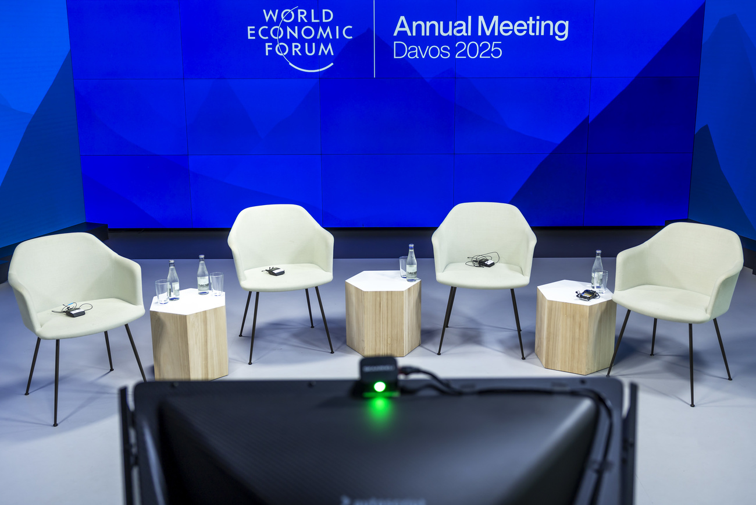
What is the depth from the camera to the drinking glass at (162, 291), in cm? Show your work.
Edges: (160, 279), (163, 304)
Actual size parallel to the image plane ≈ 14.7 cm
Apparent size = sqrt((163 - 160)^2 + (304 - 279)^2) = 25 px
Focal length ≈ 610 px
Depth = focal length * actual size / apparent size = 610 * 14.7 / 25 = 358.7 cm
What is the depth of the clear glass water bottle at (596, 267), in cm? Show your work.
Edges: (601, 250), (592, 288)
Actual size parallel to the image plane ≈ 24.1 cm
Apparent size = sqrt((601 - 592)^2 + (288 - 250)^2) = 39 px
Depth = focal length * actual size / apparent size = 610 * 24.1 / 39 = 376.9 cm
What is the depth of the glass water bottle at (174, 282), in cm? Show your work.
Edges: (171, 260), (174, 300)
Actual size parallel to the image plane ≈ 24.1 cm
Apparent size = sqrt((174 - 171)^2 + (300 - 260)^2) = 40 px
Depth = focal length * actual size / apparent size = 610 * 24.1 / 40 = 367.5 cm
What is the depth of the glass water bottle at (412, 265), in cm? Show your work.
Edges: (411, 243), (411, 281)
Actual size parallel to the image plane ≈ 24.8 cm
Apparent size = 281 - 243 = 38 px
Depth = focal length * actual size / apparent size = 610 * 24.8 / 38 = 398.1 cm
